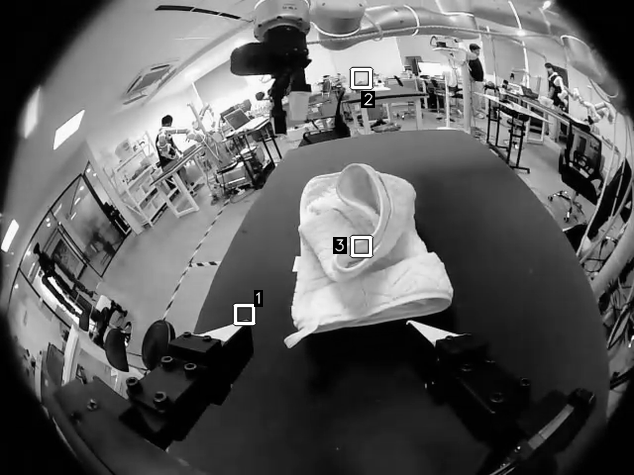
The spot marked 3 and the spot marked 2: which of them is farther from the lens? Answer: The spot marked 2
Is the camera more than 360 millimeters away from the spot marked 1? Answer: No
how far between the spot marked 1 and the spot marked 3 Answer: Approx. 202 millimeters
